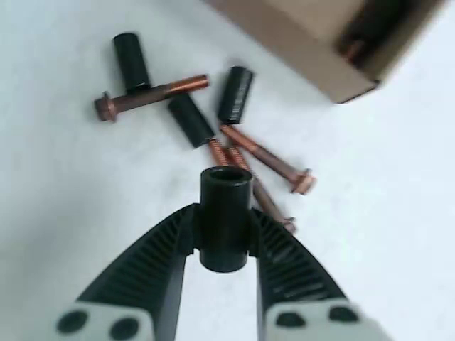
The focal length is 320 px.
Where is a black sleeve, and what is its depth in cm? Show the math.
Location: (225, 213)
Edges: (223, 165), (223, 272)
Size in the image = 272 - 165 = 107 px
Physical size: about 4.5 cm
Depth = focal length * physical size / size in the image = 320 * 4.5 / 107 = 13.5 cm
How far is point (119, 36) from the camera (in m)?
0.200
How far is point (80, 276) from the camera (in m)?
0.216
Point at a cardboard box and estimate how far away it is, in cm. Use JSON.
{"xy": [285, 32], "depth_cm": 18.5}
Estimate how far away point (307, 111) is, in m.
0.226
